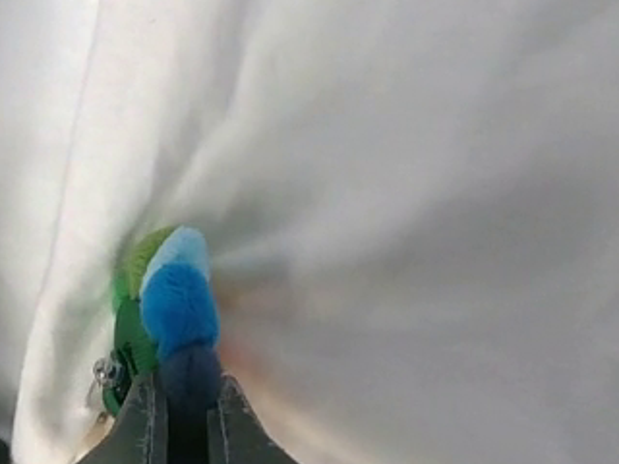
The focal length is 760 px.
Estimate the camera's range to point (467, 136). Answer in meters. around 0.148 meters
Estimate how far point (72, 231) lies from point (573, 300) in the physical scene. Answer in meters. around 0.109 meters
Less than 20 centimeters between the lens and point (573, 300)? yes
